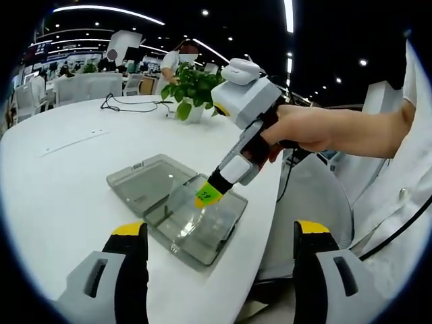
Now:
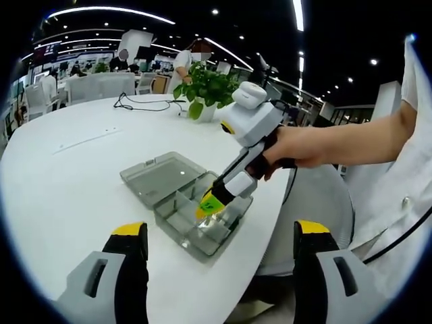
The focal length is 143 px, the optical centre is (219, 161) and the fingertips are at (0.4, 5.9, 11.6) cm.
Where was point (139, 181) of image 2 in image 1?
[126, 186]
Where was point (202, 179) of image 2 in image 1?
[193, 183]
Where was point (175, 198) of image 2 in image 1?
[166, 203]
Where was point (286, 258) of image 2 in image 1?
[284, 262]
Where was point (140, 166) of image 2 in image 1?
[128, 170]
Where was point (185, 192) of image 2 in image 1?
[177, 197]
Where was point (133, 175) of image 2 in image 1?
[121, 180]
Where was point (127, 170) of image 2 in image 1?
[114, 174]
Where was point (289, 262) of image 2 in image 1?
[288, 265]
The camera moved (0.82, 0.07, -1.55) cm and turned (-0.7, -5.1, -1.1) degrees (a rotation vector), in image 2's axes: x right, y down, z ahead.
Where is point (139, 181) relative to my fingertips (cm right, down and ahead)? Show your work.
Match in image 1: (126, 186)
Lens distortion: too large to triangulate
Depth ≈ 24.7 cm
Right of the camera ≈ -15.7 cm
Down from the camera ≈ 3.9 cm
Offset = (right, down, depth) - fingertips = (-15.7, 3.9, 24.7) - (0.4, 5.9, 11.6) = (-16.1, -2.0, 13.1) cm
Between the fingers? no
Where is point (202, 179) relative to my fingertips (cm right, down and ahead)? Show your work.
Match in image 1: (193, 183)
Lens distortion: small
With the camera's turn undone = (193, 183) rotated by (0.7, 5.1, 1.1) degrees = (206, 181)
Shift in x = 206 - 202 = 4 px, too small to triangulate
Depth ≈ 30.1 cm
Right of the camera ≈ -3.6 cm
Down from the camera ≈ 4.0 cm
Offset = (right, down, depth) - fingertips = (-3.6, 4.0, 30.1) - (0.4, 5.9, 11.6) = (-4.0, -1.9, 18.5) cm
Between the fingers? no
